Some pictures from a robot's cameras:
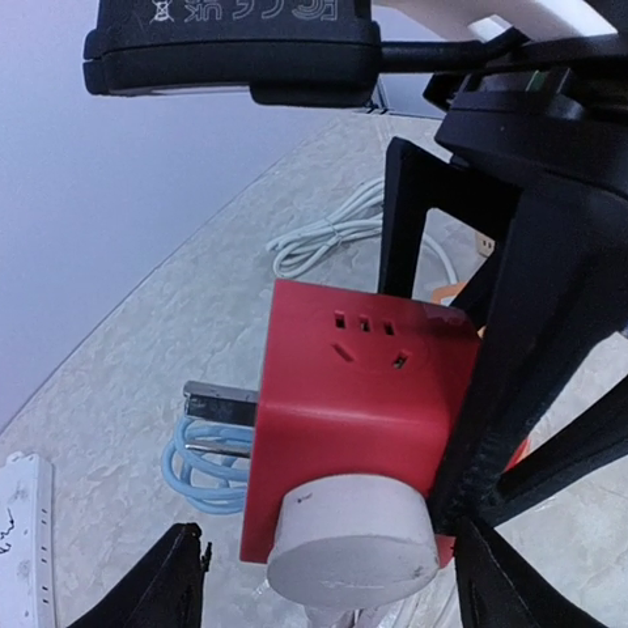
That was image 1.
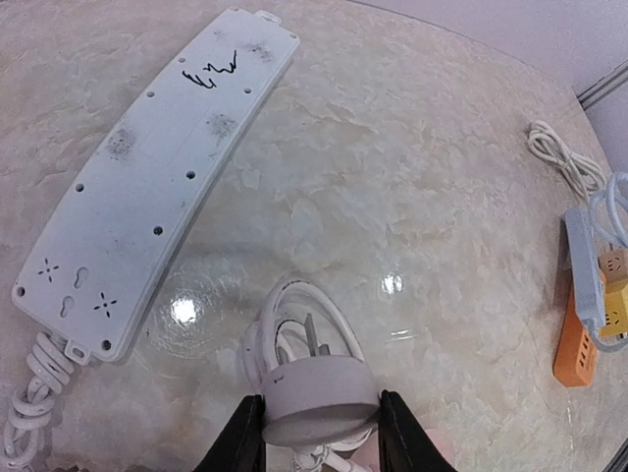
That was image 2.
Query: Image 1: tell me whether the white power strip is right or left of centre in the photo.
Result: Left.
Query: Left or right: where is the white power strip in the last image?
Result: Left.
